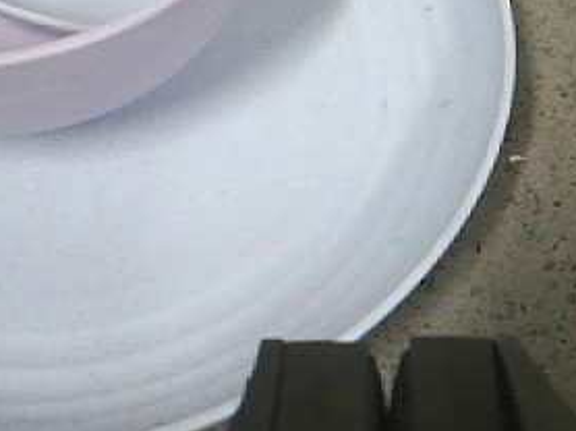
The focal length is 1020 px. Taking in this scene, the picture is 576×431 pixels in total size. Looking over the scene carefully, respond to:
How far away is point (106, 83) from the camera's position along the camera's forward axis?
219mm

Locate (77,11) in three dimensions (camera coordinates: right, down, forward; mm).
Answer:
(-56, -55, 278)

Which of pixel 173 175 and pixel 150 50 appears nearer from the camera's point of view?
pixel 150 50

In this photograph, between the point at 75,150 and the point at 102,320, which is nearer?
the point at 102,320

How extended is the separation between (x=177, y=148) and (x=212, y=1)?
0.163 feet

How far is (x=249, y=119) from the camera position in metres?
0.264

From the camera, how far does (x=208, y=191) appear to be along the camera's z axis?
25.3 cm

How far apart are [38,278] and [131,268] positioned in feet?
0.067

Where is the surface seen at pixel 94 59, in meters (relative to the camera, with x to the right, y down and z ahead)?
(-0.038, -0.031, 0.208)

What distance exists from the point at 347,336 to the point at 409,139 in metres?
0.066

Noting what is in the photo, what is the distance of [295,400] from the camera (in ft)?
0.328

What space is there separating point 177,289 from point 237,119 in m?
0.050

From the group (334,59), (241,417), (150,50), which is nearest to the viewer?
(241,417)

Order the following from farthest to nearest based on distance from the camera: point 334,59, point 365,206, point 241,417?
point 334,59, point 365,206, point 241,417

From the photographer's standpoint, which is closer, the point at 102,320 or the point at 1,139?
the point at 102,320

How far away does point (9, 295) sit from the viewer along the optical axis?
23.8cm

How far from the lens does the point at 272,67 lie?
0.893 ft

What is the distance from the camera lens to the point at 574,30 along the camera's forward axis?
285 mm

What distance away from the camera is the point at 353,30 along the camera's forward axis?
0.276 m

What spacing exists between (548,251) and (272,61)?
8.8 cm

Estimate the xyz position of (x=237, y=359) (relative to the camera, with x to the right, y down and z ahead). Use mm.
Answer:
(-10, 30, 220)

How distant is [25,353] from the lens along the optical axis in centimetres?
22.8

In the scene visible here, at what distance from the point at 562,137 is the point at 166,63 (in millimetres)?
107
